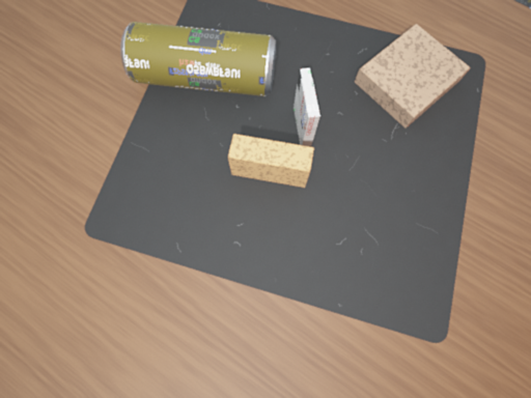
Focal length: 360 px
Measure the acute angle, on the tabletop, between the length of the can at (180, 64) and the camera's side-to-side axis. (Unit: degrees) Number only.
7
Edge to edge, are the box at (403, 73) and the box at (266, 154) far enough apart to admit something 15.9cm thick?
no
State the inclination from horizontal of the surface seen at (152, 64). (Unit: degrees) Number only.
55
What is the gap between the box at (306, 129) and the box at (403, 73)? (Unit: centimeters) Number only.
6.0
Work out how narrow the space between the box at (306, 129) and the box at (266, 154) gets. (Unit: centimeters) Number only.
1.5
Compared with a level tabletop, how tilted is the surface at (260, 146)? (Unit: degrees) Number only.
0
